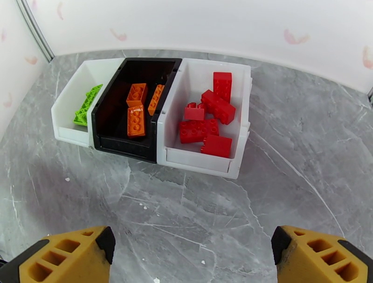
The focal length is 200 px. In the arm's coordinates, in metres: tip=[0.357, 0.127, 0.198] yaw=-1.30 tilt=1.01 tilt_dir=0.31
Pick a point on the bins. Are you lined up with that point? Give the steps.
Bins: pixel (198, 160)
Spot straight below the gripper: (203, 243)
Offset right in the picture ≈ -0.003 m
Offset up in the picture ≈ 0.114 m
Picture right, in the arm's axes = (cos(yaw), sin(yaw)) = (cos(-1.30), sin(-1.30)) = (0.267, -0.964)
Picture up, in the arm's axes = (-sin(yaw), cos(yaw)) = (0.964, 0.267)
Move = offset right × picture right + offset up × picture up = -0.003 × (0.267, -0.964) + 0.114 × (0.964, 0.267) = (0.109, 0.033) m
Goal = tip + move = (0.357, 0.127) + (0.109, 0.033) = (0.466, 0.160) m
Length of the move = √(0.109² + 0.033²) = 0.114 m
Lined up (within 0.02 m)? 0.114 ≥ 0.02, so no
